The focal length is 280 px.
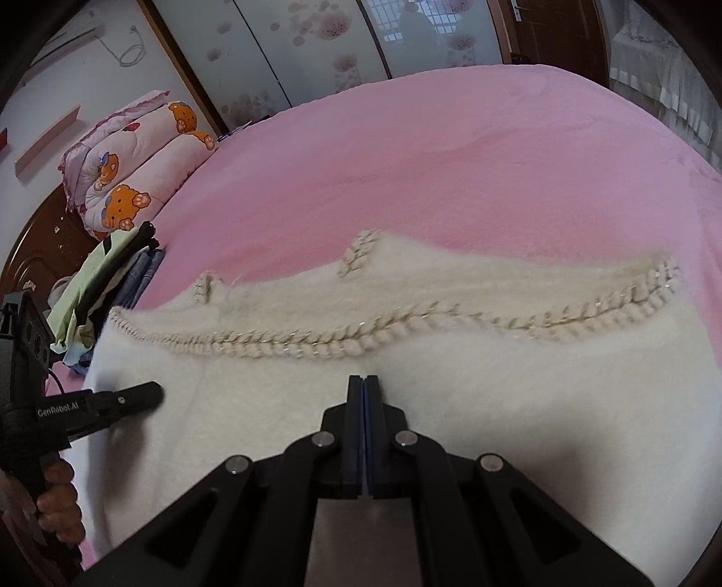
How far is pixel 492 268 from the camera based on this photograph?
5.83 inches

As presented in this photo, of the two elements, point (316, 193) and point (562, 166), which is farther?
point (316, 193)

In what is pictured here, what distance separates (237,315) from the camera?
0.186 metres

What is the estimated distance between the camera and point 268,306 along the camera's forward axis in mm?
177

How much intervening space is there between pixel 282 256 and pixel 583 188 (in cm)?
30.6

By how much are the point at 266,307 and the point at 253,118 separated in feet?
7.068

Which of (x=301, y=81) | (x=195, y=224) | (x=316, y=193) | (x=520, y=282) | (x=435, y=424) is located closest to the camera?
(x=435, y=424)

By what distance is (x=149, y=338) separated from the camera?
220 mm

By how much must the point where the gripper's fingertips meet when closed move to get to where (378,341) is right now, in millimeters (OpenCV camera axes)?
(6, -21, 6)

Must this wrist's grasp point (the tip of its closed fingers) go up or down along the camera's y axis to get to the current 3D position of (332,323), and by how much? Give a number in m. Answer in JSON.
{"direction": "up", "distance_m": 0.029}

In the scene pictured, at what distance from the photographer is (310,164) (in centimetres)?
38.9

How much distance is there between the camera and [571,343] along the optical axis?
10.8cm

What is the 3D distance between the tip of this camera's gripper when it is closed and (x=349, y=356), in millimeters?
17

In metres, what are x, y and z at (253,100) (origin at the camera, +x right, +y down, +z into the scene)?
(-0.797, -1.513, 1.456)

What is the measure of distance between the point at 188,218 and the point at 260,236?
334 mm

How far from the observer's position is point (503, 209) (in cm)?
19.7

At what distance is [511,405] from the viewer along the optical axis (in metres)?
0.101

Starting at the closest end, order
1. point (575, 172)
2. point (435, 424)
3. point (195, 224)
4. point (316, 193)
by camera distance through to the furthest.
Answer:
point (435, 424), point (575, 172), point (316, 193), point (195, 224)

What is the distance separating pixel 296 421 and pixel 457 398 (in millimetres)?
78

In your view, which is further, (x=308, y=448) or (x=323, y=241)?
(x=323, y=241)

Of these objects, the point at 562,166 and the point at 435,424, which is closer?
the point at 435,424

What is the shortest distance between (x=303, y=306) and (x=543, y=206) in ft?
0.688

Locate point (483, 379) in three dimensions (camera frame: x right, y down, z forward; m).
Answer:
(0.053, 0.031, 0.111)

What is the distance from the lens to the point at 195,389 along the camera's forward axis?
0.528 ft

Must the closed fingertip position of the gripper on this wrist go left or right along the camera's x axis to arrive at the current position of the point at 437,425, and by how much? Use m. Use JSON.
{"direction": "right", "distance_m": 0.030}

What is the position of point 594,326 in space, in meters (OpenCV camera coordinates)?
(0.118, 0.009, 0.104)

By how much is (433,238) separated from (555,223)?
0.102 m
